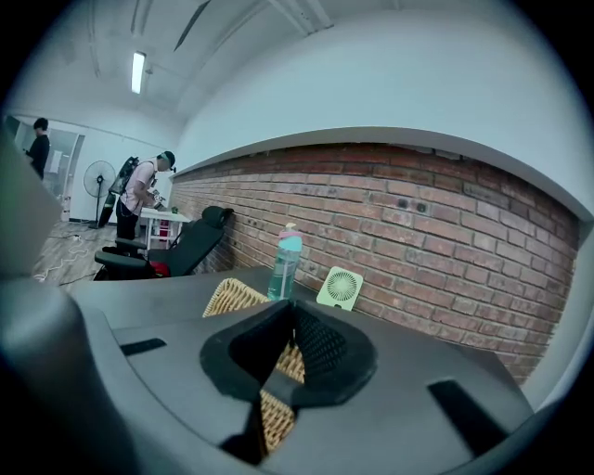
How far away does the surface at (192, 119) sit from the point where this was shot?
The surface at (192, 119) sits about 221.5 cm away.
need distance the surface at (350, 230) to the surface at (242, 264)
Approximately 71.7 cm.
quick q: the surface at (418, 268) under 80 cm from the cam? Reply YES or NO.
YES
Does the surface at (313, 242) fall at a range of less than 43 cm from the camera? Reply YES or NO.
NO
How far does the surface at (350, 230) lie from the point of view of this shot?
Close to 55.3 cm.
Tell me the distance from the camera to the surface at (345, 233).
It's about 56.2 cm away.
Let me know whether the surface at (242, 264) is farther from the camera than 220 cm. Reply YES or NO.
NO
